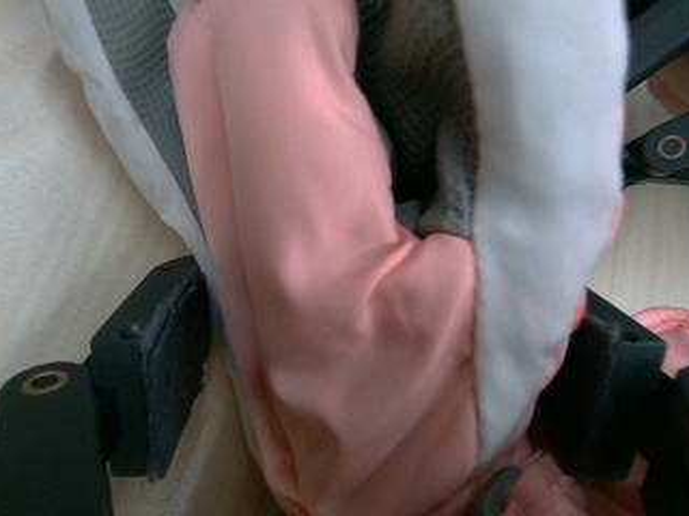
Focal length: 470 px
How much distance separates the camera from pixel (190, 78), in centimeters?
6.9
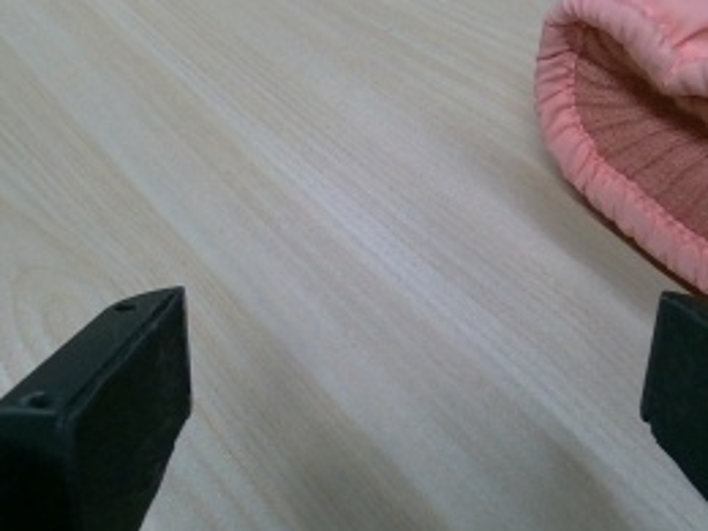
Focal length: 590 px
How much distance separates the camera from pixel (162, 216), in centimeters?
15.9
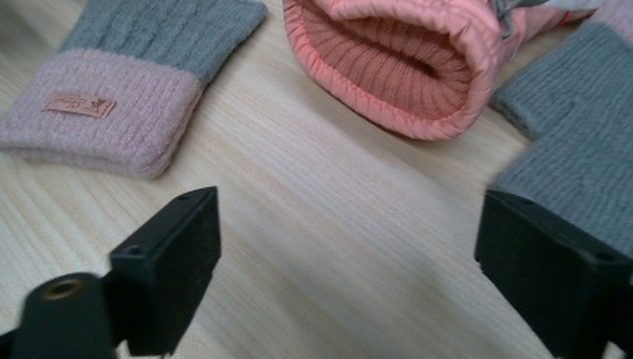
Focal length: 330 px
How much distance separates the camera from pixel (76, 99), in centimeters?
14.1
